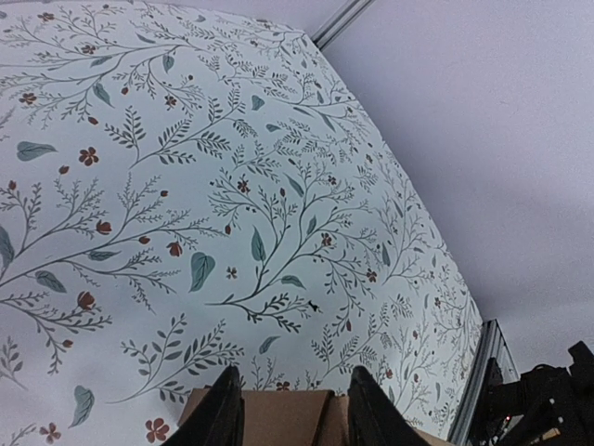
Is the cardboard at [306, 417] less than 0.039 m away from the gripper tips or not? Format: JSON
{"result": true}
